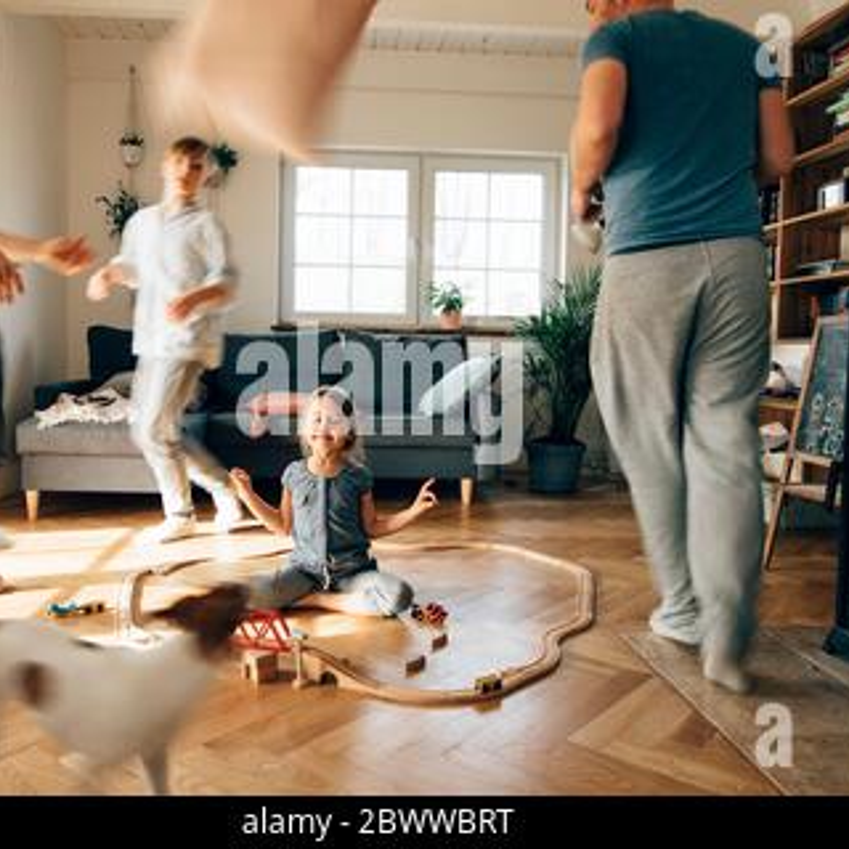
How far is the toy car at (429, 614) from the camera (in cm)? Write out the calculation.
Edges: (410, 610), (448, 617)
Actual span ~ 9.5 cm
Span in the image = sqrt((448 - 410)**2 + (617 - 610)**2) = 39 px
Focal length ~ 860 px
Distance = focal length * actual span / span in the image = 860 * 9.5 / 39 = 209.5 cm
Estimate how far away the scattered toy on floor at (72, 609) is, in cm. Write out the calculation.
Edges: (46, 611), (105, 605)
Actual span ~ 14.2 cm
Span in the image = sqrt((105 - 46)**2 + (611 - 605)**2) = 59 px
Distance = focal length * actual span / span in the image = 860 * 14.2 / 59 = 207.0 cm
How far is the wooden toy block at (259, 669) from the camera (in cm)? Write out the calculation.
Edges: (240, 667), (279, 667)
Actual span ~ 7.5 cm
Span in the image = 279 - 240 = 39 px
Distance = focal length * actual span / span in the image = 860 * 7.5 / 39 = 165.4 cm
